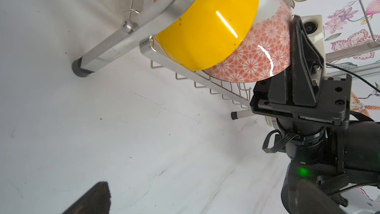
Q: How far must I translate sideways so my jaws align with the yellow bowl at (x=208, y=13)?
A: Right: 0.5 cm.
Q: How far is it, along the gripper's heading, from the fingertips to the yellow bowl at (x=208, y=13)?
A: 9.2 cm.
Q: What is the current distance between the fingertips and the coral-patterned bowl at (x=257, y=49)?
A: 12.3 cm.
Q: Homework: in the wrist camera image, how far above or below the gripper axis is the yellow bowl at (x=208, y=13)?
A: Up: 6.6 cm.
